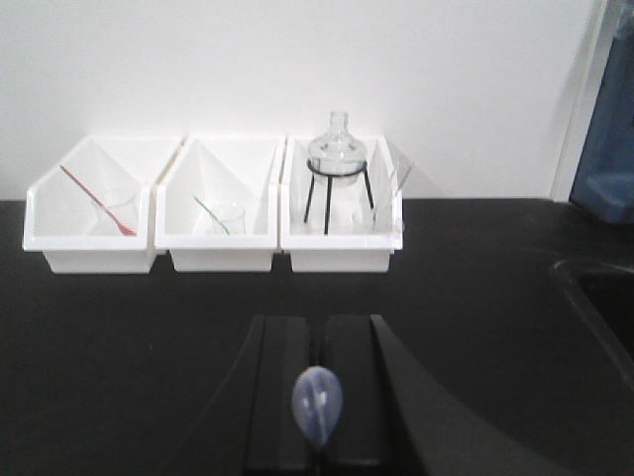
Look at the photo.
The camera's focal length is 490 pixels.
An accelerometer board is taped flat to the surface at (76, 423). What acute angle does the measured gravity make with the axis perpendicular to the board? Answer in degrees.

0

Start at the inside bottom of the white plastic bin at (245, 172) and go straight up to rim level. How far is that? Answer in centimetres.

10.5

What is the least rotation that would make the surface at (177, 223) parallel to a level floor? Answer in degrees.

84

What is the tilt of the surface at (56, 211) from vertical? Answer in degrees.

15

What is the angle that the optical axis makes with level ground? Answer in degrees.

32

